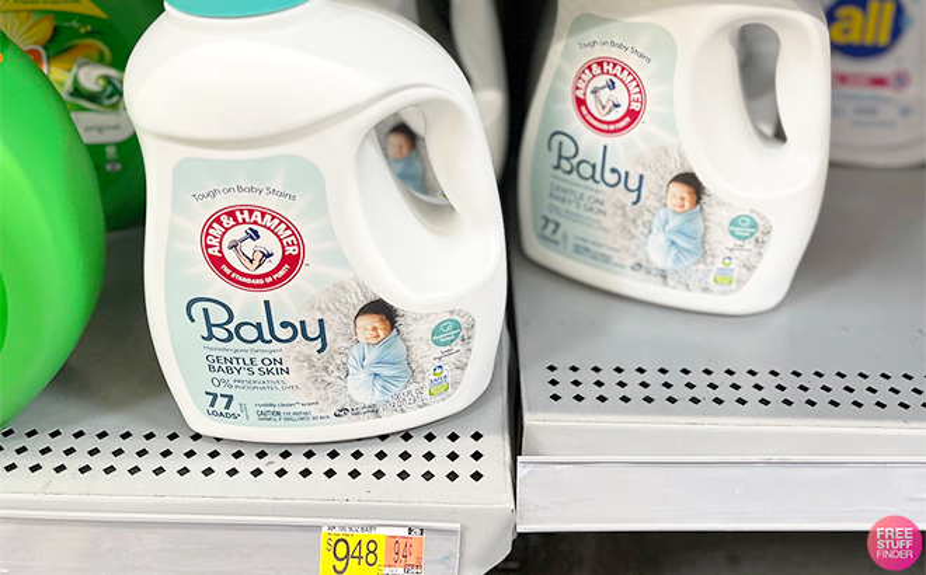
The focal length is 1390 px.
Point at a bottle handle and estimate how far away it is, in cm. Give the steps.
Location: (414, 226)
Edge pixels: (417, 86), (428, 310)
Size in pixels = sqrt((428 - 417)**2 + (310 - 86)**2) = 224 px
Actual size ~ 13.0 cm
Depth = focal length * actual size / size in pixels = 1390 * 13.0 / 224 = 80.7 cm
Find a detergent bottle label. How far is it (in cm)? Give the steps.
Location: (291, 307)
Edge pixels: (173, 204), (420, 408)
Size in pixels = sqrt((420 - 173)**2 + (408 - 204)**2) = 320 px
Actual size ~ 18.5 cm
Depth = focal length * actual size / size in pixels = 1390 * 18.5 / 320 = 80.4 cm
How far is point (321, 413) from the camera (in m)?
0.84
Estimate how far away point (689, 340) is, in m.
0.92
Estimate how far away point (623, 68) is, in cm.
89.4
